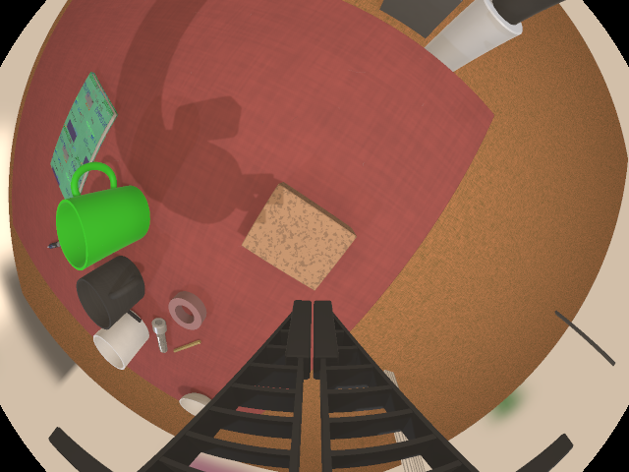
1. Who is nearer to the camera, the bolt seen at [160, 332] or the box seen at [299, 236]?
box
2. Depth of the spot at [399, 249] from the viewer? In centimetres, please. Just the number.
25.0
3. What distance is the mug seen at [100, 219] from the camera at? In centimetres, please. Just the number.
15.2
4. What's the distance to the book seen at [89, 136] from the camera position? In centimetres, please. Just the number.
18.9
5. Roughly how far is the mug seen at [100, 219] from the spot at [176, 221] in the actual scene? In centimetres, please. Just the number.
10.0
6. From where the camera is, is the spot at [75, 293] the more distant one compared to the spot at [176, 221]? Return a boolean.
true
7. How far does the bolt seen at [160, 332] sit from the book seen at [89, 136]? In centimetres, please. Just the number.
33.2
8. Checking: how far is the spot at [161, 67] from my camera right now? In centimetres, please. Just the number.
18.0
